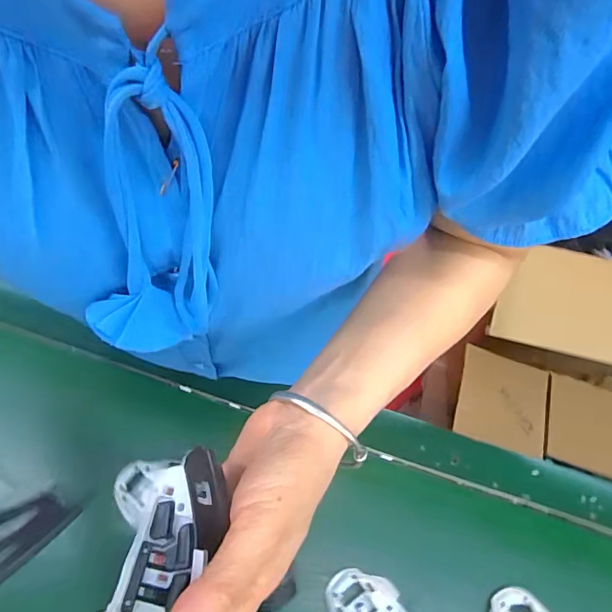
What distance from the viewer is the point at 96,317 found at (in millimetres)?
232

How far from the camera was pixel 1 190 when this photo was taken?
177mm

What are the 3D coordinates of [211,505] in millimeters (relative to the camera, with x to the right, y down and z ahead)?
(-45, 96, 207)

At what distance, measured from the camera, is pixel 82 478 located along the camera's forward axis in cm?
48.7

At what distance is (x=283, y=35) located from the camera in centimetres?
15.3

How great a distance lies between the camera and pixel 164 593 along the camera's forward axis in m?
0.181

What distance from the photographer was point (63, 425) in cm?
51.2

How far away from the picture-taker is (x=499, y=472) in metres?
0.466

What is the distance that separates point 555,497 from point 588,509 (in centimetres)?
3.4

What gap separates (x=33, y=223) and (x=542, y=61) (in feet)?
0.628

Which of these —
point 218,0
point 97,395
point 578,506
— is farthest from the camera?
point 97,395

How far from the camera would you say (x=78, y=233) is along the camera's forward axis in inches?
7.70

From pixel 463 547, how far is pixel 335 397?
33.0 cm

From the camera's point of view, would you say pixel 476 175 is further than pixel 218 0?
Yes

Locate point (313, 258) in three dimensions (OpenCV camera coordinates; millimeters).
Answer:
(3, -23, 220)

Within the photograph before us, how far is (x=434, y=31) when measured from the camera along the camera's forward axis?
0.143m

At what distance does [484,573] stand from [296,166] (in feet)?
1.487

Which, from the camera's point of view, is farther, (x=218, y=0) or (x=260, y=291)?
(x=260, y=291)

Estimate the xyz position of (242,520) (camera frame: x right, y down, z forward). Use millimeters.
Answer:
(-27, 93, 187)

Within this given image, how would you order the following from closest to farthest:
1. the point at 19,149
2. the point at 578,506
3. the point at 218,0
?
1. the point at 218,0
2. the point at 19,149
3. the point at 578,506

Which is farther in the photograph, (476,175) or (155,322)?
(155,322)

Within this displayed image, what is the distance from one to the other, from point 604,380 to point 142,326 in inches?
47.78

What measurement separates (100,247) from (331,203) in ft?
0.349
